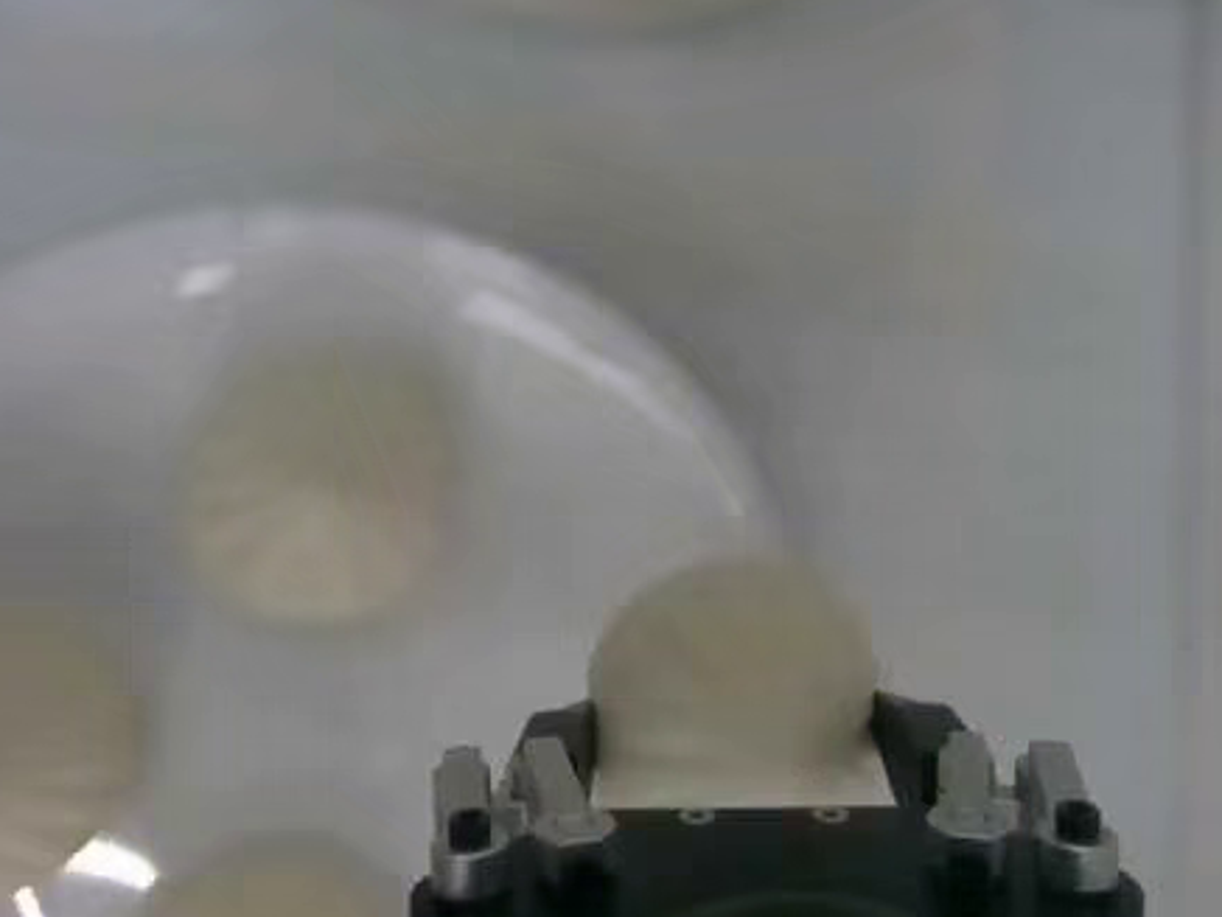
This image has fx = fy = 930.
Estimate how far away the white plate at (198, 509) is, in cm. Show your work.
Real size: about 18.5 cm
Opposite edges: (102, 239), (312, 825)
Size in pixels = sqrt((312 - 102)^2 + (825 - 239)^2) = 622 px
Distance = focal length * real size / size in pixels = 930 * 18.5 / 622 = 27.7 cm
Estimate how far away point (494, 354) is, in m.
0.30
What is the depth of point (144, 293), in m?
0.26
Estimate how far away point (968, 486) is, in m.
0.39
